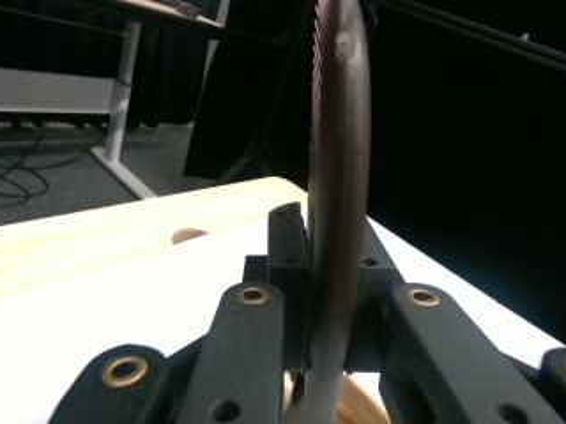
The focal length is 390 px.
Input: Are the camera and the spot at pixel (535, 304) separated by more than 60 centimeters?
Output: yes
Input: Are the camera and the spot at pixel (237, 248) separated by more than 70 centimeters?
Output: no
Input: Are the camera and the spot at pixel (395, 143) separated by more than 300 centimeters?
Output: no
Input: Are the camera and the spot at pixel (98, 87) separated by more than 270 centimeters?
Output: no
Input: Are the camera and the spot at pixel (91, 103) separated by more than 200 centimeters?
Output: no
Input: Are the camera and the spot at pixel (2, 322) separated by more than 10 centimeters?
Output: yes
